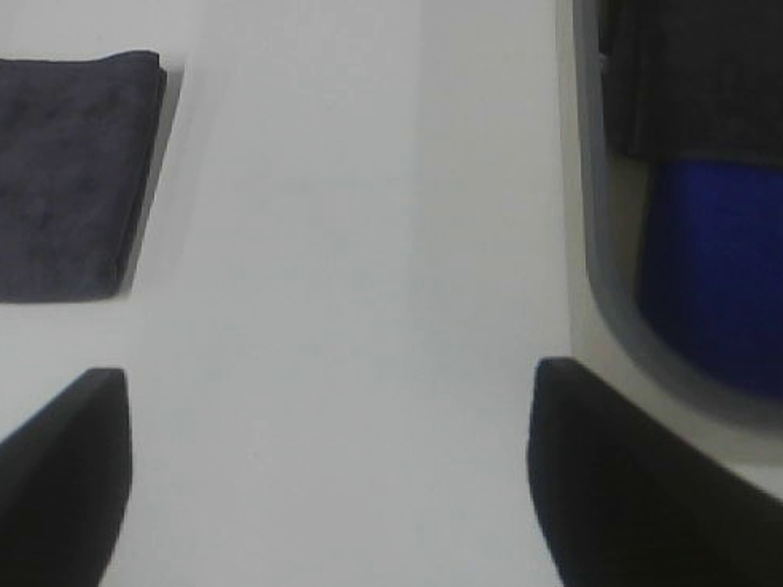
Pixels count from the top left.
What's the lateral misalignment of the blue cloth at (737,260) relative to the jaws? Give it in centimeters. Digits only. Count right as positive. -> 21.7
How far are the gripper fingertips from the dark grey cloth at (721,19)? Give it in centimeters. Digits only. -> 43.4
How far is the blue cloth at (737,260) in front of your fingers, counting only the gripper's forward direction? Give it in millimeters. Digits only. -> 268
